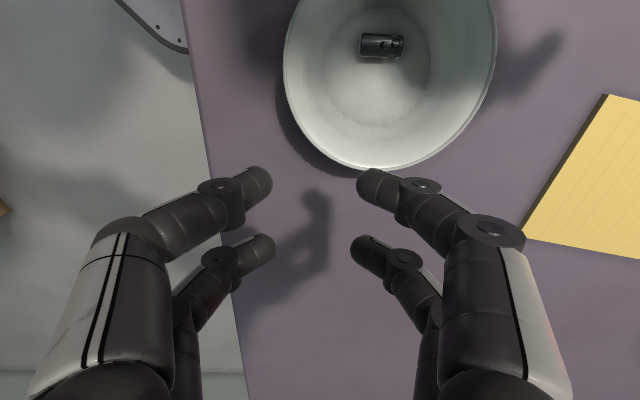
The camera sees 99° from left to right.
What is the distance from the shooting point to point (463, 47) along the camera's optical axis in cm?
17.2

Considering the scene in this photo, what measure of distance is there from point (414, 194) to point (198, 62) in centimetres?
18.5

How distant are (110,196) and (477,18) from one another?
1.294m

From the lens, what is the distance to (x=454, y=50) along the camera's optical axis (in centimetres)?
17.9

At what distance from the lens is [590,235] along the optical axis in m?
0.259

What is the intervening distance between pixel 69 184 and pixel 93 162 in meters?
0.153

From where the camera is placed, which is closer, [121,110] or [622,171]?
[622,171]

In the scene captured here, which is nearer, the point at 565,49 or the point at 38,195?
the point at 565,49

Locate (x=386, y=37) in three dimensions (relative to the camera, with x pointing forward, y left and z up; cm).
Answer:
(17.9, -4.4, 10.6)

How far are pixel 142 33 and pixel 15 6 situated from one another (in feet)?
1.166

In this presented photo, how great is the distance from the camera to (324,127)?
7.60 inches

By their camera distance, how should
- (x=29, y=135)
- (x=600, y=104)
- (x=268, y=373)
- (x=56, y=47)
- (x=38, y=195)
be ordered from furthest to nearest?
(x=38, y=195), (x=29, y=135), (x=56, y=47), (x=268, y=373), (x=600, y=104)

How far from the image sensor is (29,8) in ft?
2.607

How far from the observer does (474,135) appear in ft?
0.729

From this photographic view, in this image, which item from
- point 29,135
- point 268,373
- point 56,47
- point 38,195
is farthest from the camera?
point 38,195

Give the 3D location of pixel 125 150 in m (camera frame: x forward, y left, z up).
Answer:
(0.986, 0.704, 0.179)

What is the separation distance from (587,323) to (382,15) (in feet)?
1.346

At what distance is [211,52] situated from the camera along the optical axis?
195 mm

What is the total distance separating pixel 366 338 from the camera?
33.5cm

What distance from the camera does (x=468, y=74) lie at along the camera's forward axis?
17.4 cm

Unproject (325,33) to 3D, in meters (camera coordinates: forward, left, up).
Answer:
(0.181, -0.004, 0.110)

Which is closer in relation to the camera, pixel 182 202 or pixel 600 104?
pixel 182 202

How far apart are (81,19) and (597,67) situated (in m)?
1.177
